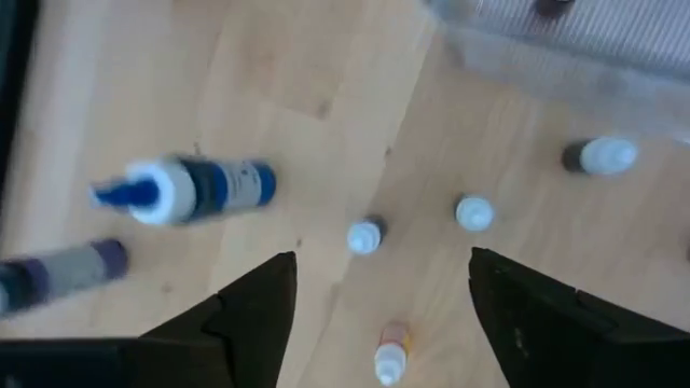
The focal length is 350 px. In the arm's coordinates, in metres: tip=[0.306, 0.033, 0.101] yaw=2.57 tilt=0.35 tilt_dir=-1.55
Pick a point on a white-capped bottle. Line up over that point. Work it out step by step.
White-capped bottle: at (364, 236)
Where the gripper would land: (400, 216)
Error right in the image ≈ -0.018 m
Error up in the image ≈ -0.008 m
Image right, in the arm's axes = (cos(yaw), sin(yaw)) = (cos(2.57), sin(2.57)) = (-0.841, 0.541)
Image up, in the arm's axes = (-sin(yaw), cos(yaw)) = (-0.541, -0.841)
Move = error right · image right + error up · image up = -0.018 · (-0.841, 0.541) + (-0.008) · (-0.541, -0.841) = (0.019, -0.003) m
Target = tip + move = (0.306, 0.033) + (0.019, -0.003) = (0.325, 0.030) m
Length of the move = √(0.019² + (-0.003)²) = 0.019 m
Already lined up (within 0.02 m)? 0.019 < 0.02, so yes
